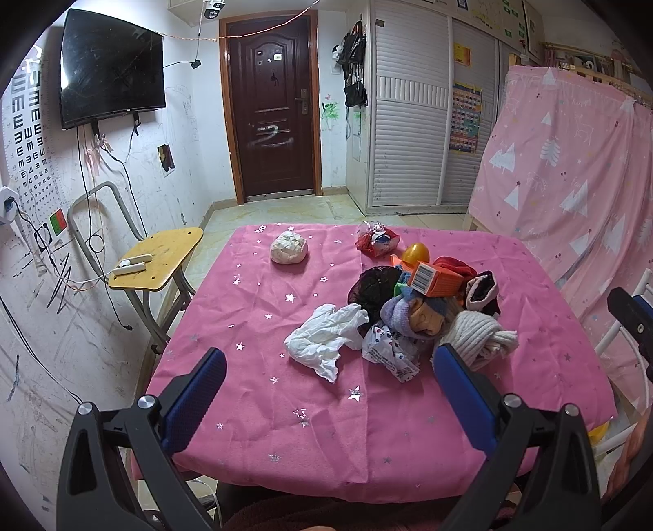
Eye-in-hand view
Find a crumpled printed wrapper and give the pixel.
(388, 348)
Give a pixel on a crumpled white tissue, and its distance along the optical axis in inches.
(327, 340), 9 inches
